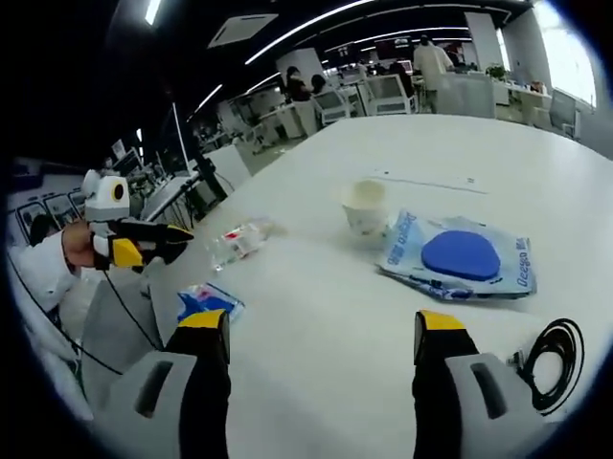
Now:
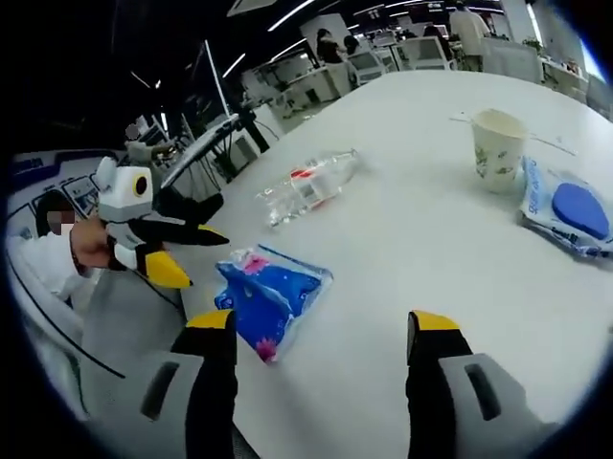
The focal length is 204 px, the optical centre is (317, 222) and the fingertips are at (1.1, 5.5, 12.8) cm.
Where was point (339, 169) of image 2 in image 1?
[256, 232]
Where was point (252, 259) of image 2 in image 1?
[202, 291]
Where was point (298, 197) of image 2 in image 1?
[231, 250]
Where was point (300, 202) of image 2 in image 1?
[232, 253]
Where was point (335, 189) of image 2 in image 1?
[256, 245]
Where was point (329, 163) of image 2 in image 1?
[248, 228]
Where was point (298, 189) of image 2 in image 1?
[230, 245]
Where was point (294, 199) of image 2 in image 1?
[227, 252]
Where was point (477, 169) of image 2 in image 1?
[352, 231]
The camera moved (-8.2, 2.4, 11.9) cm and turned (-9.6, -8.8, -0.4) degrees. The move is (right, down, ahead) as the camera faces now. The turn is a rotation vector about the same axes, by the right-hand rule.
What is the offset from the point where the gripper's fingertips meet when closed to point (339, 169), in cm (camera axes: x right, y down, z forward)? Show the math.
Same point in image 1: (256, 232)
Lens distortion: too large to triangulate
Depth: about 25.2 cm
Right of the camera: about 2.8 cm
Down from the camera: about -6.8 cm
Offset = (right, down, depth) - fingertips = (2.8, -6.8, 25.2) - (1.1, 5.5, 12.8) = (1.7, -12.3, 12.4) cm
Is that point where the fingertips would close? no
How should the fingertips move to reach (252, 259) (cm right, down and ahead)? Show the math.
Same point in image 1: (202, 291)
Lens distortion: too large to triangulate
Depth: about 25.8 cm
Right of the camera: about -8.7 cm
Down from the camera: about 4.9 cm
Offset = (right, down, depth) - fingertips = (-8.7, 4.9, 25.8) - (1.1, 5.5, 12.8) = (-9.8, -0.6, 13.0) cm
Is that point where the fingertips would close? no
